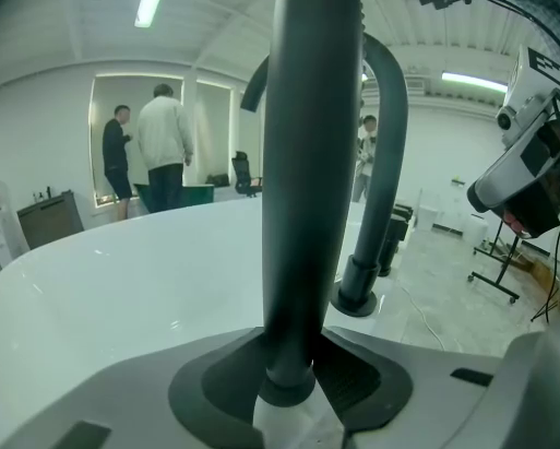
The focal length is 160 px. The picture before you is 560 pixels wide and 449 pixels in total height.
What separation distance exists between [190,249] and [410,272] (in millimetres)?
1713

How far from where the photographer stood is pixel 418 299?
895mm

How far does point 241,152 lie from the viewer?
3.24 m

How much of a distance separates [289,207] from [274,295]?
0.134ft

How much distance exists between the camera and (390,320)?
0.78m

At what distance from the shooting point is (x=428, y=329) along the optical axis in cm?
64.7

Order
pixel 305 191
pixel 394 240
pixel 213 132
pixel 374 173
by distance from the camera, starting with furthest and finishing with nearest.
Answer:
pixel 213 132
pixel 394 240
pixel 374 173
pixel 305 191

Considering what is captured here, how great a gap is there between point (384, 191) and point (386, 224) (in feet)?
0.10

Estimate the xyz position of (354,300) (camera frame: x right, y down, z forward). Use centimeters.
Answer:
(8.3, 8.4, 16.2)

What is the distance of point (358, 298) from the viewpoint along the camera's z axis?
160 millimetres

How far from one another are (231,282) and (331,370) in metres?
0.73

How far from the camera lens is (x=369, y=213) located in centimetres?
14.5

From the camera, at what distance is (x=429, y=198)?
282.0 centimetres

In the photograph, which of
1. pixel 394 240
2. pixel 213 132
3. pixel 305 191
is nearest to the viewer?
pixel 305 191

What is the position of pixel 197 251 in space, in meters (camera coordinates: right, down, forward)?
(-0.340, 0.106, 0.631)

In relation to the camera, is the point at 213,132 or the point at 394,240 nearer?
the point at 394,240

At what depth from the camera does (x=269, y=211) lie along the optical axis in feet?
0.23

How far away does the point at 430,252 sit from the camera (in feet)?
5.40

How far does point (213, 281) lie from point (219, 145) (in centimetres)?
336.6

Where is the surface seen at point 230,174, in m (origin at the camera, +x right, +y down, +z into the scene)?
(-1.078, -1.121, 3.557)

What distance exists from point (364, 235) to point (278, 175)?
12.2cm

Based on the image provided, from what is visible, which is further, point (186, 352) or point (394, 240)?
point (394, 240)

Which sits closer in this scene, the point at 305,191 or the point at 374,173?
the point at 305,191
